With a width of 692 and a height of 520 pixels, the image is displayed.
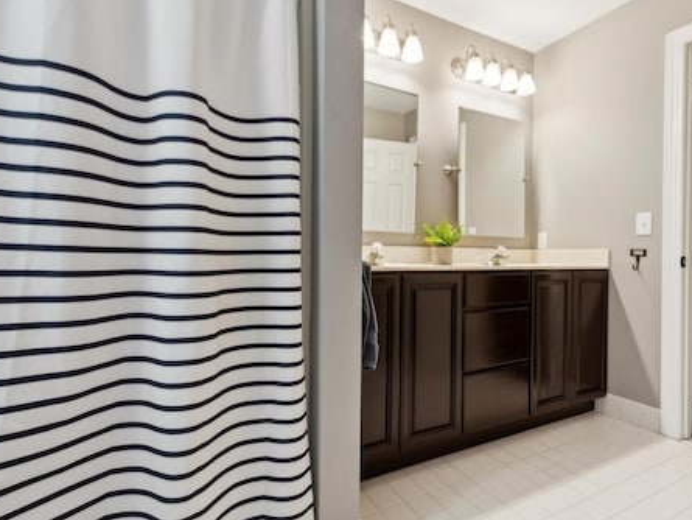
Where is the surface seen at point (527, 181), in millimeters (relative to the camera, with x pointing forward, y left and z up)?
(2683, -1270, 545)

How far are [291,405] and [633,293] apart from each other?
2039mm

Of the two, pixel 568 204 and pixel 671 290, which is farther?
pixel 568 204

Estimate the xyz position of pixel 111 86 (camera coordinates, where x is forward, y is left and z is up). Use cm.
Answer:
(84, 47, 35)

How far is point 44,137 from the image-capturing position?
2.51 feet

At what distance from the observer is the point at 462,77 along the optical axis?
2.41m

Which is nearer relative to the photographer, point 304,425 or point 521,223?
point 304,425

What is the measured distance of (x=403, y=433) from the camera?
64.4 inches

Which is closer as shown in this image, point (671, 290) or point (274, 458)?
point (274, 458)

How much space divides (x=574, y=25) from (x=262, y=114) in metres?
2.38

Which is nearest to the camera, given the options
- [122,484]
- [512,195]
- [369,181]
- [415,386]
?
[122,484]

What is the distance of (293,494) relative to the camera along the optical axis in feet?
3.40

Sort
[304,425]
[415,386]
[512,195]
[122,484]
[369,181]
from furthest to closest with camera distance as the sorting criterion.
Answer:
1. [512,195]
2. [369,181]
3. [415,386]
4. [304,425]
5. [122,484]

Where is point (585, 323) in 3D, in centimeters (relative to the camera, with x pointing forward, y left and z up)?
(216, -135, -35)

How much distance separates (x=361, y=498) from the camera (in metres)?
1.56

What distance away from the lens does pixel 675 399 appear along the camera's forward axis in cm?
190

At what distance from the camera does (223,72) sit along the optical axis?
97 centimetres

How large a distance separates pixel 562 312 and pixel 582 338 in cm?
24

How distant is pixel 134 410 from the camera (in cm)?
90

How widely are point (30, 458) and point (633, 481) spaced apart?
1.98 meters

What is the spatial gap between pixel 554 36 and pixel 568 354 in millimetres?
2010

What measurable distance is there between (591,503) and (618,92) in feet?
6.91

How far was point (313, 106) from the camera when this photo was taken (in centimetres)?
113
